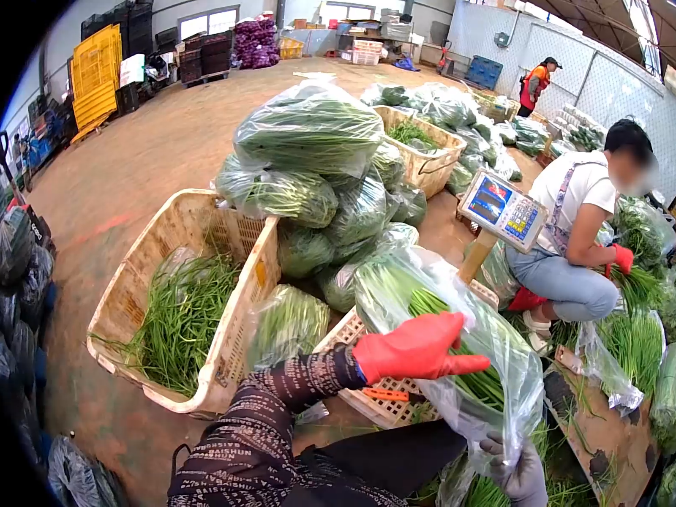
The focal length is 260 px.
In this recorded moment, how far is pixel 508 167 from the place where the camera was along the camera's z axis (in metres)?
1.570

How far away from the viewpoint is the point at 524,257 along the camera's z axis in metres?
0.753

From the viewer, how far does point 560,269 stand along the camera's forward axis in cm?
58.7

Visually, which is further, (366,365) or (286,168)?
(286,168)

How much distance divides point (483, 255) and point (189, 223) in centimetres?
107.0

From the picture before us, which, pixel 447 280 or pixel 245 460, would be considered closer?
pixel 245 460

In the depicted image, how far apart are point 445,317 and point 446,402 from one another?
0.193 meters

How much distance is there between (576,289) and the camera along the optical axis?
53.9 centimetres

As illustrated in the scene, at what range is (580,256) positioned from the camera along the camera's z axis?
1.735ft

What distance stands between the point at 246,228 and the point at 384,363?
0.775m

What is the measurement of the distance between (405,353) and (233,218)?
794 mm

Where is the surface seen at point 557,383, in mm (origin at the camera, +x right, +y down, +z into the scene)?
(766, 469, 584)

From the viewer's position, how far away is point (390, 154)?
88.8cm

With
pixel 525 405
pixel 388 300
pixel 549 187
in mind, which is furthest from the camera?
pixel 549 187

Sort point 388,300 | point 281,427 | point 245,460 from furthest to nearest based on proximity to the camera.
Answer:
point 388,300, point 281,427, point 245,460

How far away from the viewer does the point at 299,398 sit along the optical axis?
0.286 meters

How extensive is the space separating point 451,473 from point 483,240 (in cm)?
72.0

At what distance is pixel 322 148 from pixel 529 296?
36.57 inches

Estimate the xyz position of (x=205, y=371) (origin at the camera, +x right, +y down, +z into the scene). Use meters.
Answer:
(-0.275, 0.232, 0.434)

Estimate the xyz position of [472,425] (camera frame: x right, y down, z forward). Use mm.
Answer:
(218, 295, 324)

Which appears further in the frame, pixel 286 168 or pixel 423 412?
pixel 286 168

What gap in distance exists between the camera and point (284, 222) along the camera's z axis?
84.5cm

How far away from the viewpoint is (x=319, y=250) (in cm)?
82.1
